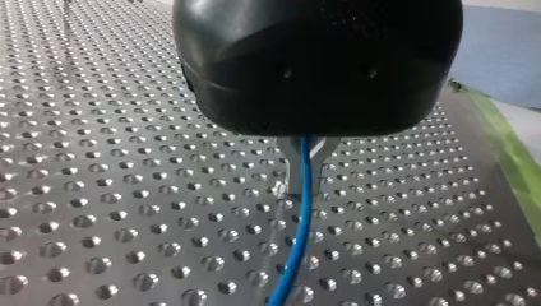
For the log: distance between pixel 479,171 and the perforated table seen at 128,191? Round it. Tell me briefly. Estimated: 11in.
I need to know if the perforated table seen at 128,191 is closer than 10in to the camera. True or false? true
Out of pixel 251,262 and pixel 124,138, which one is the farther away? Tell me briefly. The more distant is pixel 124,138.
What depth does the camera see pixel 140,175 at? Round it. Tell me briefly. Close to 8in.
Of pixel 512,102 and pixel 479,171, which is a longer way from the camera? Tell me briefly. Pixel 512,102 lies farther out.
